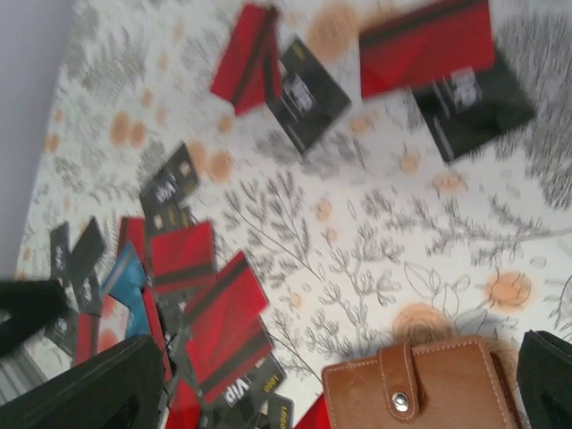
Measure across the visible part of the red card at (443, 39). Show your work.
Physical size ≈ 8.3 cm
Opposite edges: (360, 62), (490, 27)
Size in the image = √((490 - 360)² + (62 - 27)²) = 135 px
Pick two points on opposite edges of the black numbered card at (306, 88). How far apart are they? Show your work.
Physical size ≈ 5.3 cm
Opposite edges: (275, 116), (327, 72)
Size in the image = √((327 - 275)² + (116 - 72)²) = 68 px
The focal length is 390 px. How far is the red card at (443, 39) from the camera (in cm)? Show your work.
Depth = focal length × physical size / size in the image = 390 × 8.3 / 135 = 24.0 cm
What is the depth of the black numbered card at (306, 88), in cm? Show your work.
Depth = focal length × physical size / size in the image = 390 × 5.3 / 68 = 30.4 cm
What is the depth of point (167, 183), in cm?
37.2
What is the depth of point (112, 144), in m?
0.439
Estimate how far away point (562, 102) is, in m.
0.193
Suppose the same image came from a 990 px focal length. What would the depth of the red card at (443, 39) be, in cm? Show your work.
Depth = focal length × physical size / size in the image = 990 × 8.3 / 135 = 60.9 cm
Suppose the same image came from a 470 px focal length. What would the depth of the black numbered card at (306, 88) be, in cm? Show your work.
Depth = focal length × physical size / size in the image = 470 × 5.3 / 68 = 36.6 cm
